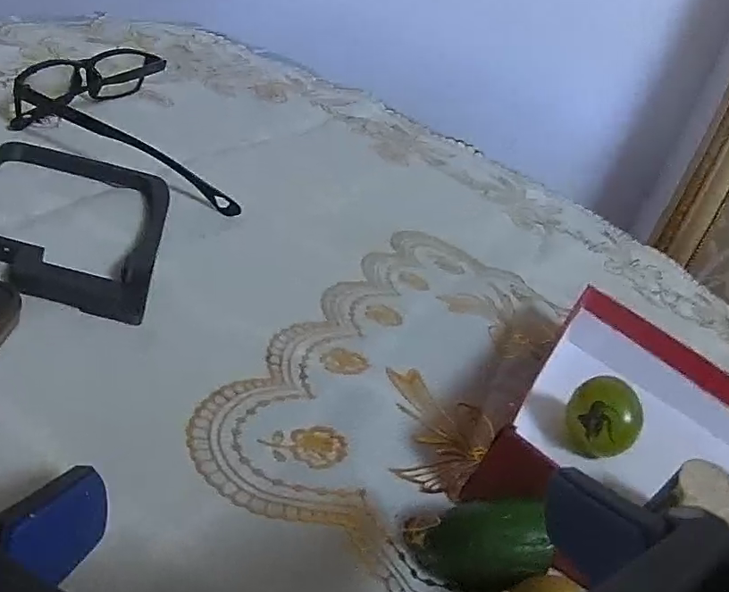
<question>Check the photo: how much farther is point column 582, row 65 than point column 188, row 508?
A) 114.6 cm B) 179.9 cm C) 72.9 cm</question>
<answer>C)</answer>
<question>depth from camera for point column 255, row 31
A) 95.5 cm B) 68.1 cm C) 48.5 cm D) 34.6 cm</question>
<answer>A)</answer>
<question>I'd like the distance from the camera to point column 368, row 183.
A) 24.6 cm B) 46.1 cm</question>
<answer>B)</answer>
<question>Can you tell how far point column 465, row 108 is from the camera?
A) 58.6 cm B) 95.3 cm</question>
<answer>B)</answer>
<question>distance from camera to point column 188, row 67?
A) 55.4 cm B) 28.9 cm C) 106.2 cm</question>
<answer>A)</answer>
